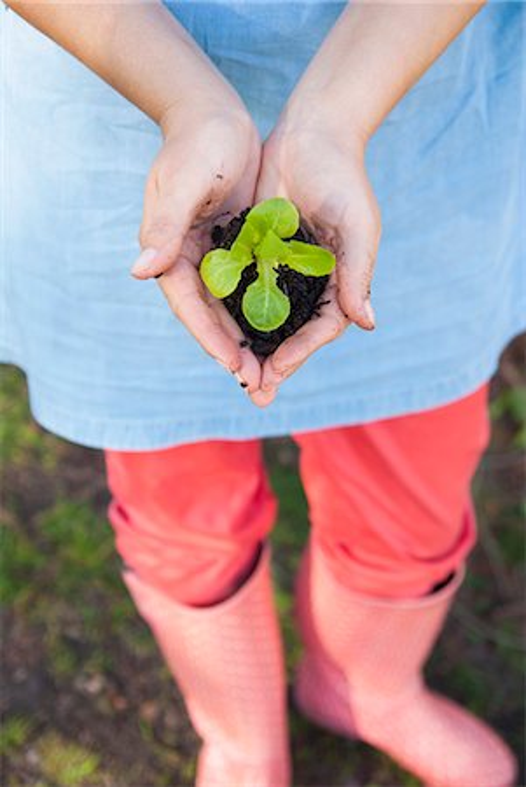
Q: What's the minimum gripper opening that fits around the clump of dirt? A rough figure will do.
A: about 0.07 metres
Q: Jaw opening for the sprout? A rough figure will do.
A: about 0.06 metres
